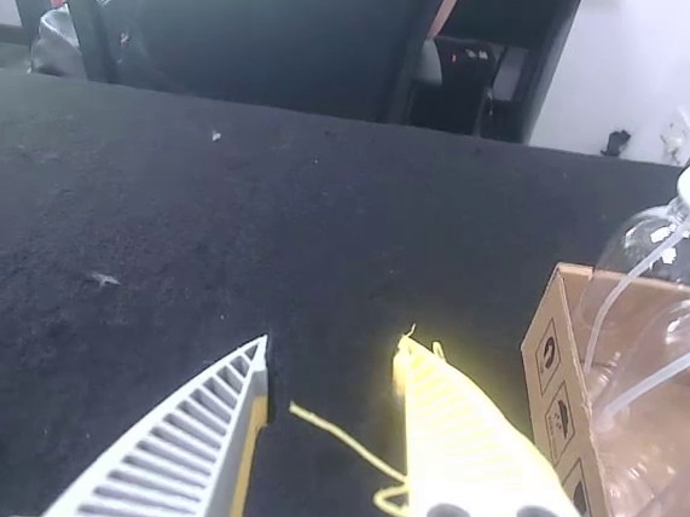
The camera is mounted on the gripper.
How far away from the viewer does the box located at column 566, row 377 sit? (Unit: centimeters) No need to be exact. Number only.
19

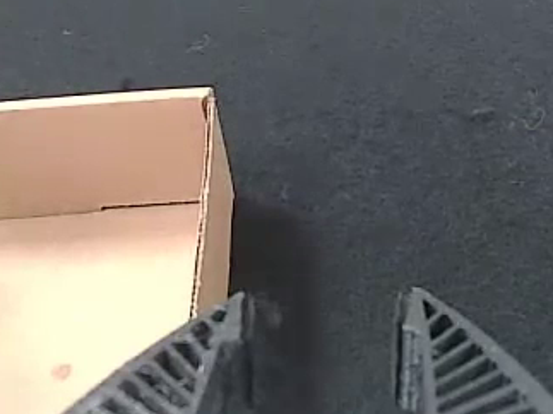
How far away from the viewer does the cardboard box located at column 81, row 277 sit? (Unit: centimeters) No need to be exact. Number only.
28

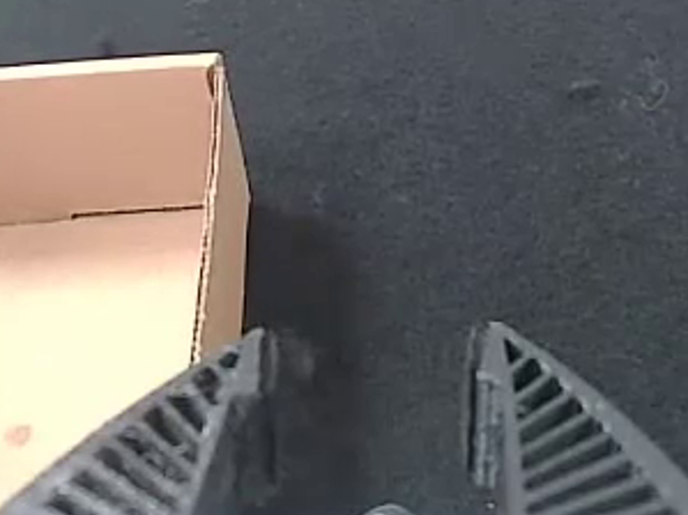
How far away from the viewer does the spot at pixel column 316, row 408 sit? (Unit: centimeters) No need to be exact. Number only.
25

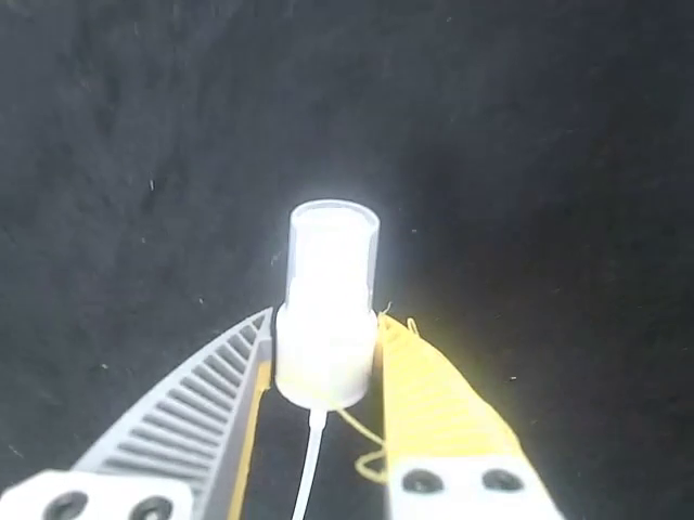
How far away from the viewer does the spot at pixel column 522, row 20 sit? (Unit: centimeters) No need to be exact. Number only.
13

